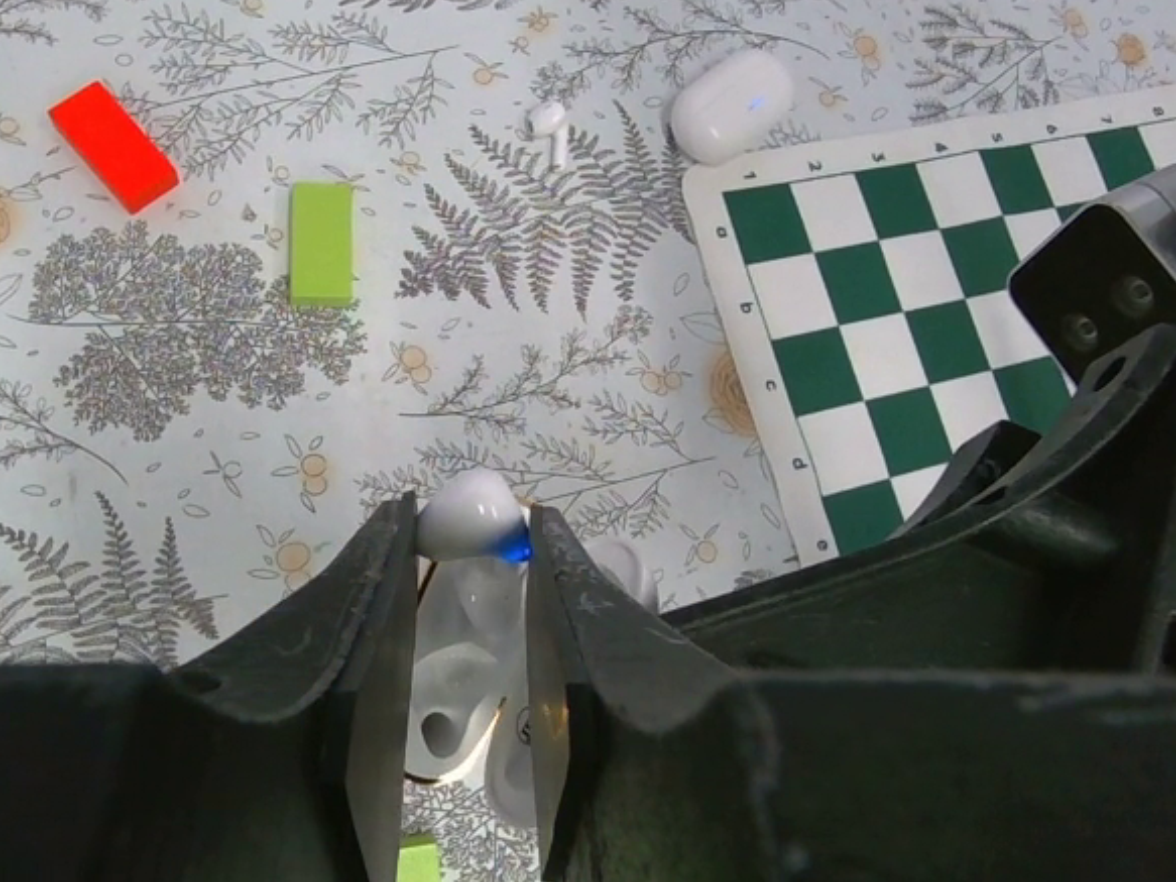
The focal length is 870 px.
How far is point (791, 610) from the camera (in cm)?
14.1
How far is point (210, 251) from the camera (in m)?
0.358
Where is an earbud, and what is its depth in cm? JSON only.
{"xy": [545, 122], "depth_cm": 38.9}
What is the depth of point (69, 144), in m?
0.355
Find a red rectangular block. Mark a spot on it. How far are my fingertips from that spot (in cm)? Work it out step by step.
Where the fingertips would meet: pixel (469, 524), depth ≈ 14.9 cm
Red rectangular block: pixel (105, 138), depth ≈ 34.7 cm
Forward = object depth − fingertip depth = 34.7 − 14.9 = 19.8 cm
Right of the fingertips ≈ -14.9 cm
Down from the fingertips ≈ -13.0 cm
Distance = √(forward² + right² + down²) = √(19.8² + (-14.9)² + (-13.0)²) = 28.0 cm
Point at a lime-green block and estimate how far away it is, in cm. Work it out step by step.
Pixel: (319, 212)
Edges: (321, 184), (321, 305)
Span in the image = 305 − 184 = 121 px
True span ≈ 5.2 cm
Depth = focal length × true span / span in the image = 870 × 5.2 / 121 = 37.4 cm
